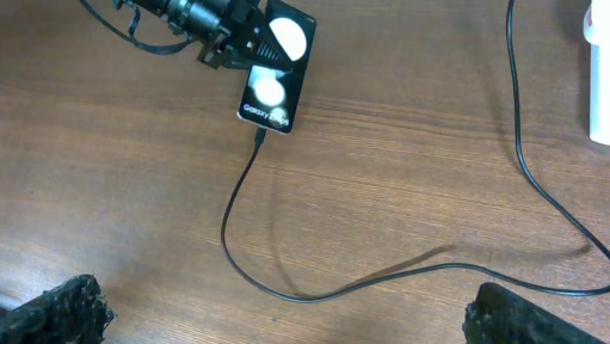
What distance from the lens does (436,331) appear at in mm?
374

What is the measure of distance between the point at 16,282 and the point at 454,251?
1.774 feet

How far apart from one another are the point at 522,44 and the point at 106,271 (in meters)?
0.57

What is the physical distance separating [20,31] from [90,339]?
2.723 ft

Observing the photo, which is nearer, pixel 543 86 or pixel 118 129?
pixel 543 86

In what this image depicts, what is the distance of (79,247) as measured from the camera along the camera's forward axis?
49.2cm

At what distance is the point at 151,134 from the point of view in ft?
1.75

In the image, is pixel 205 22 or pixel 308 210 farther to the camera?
pixel 308 210

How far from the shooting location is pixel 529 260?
1.242 feet

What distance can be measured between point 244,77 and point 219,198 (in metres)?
0.18

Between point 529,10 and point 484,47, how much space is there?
75mm

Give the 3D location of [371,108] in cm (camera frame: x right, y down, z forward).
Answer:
(8.1, -7.8, 47.2)

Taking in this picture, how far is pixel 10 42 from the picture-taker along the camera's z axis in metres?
0.69

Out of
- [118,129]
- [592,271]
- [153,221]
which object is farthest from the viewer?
[118,129]

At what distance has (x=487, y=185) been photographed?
0.41m

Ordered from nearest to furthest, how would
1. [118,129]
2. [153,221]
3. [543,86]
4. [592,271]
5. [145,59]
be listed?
[592,271]
[543,86]
[153,221]
[118,129]
[145,59]

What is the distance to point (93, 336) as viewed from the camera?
9.1 centimetres

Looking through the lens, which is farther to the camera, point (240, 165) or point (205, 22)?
point (240, 165)

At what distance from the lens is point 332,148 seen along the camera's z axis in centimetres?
46.4

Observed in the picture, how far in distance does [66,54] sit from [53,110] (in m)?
0.11

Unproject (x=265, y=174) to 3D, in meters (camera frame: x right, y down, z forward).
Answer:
(-0.048, 0.003, 0.471)

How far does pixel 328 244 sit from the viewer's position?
425mm

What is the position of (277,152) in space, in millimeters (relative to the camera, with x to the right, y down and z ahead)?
(-34, -25, 480)
